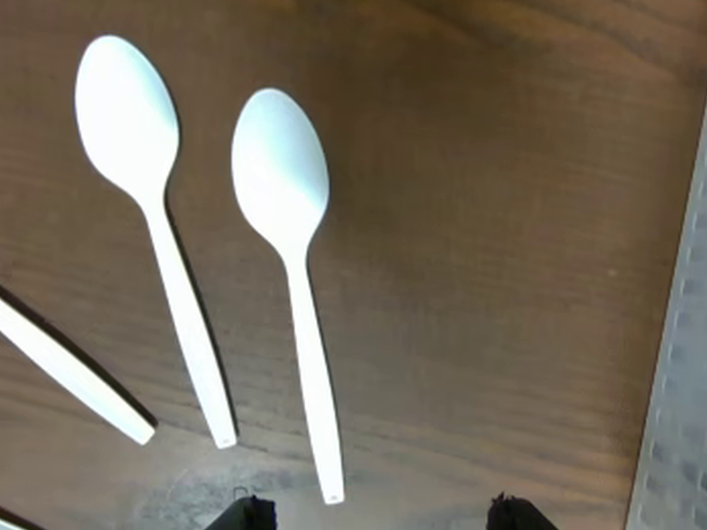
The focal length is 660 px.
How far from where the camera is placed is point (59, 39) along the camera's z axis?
0.27m

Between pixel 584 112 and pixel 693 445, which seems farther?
pixel 584 112

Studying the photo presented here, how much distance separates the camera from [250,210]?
0.885 ft

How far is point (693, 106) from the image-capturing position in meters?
0.28

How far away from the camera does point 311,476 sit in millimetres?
270

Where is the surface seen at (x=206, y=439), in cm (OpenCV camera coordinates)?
(-6.0, 7.2, 26.9)

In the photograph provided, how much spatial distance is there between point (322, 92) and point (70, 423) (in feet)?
0.55

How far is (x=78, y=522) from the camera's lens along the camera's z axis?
0.27 m

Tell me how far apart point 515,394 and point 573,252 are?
65 mm

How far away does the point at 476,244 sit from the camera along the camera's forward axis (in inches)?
10.81

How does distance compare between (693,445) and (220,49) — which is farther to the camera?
(220,49)

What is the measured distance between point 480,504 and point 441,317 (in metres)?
0.08

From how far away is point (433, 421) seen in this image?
0.27 metres

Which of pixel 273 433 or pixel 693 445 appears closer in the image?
pixel 693 445

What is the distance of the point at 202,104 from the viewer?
0.27 metres

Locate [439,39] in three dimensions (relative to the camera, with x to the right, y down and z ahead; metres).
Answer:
(0.036, -0.093, 0.276)

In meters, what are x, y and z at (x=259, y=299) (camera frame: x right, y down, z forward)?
(-0.038, 0.014, 0.270)

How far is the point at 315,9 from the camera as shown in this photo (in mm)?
274

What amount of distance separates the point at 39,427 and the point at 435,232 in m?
0.18

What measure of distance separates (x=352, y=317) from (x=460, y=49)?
0.12 m

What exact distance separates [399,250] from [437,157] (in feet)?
0.14
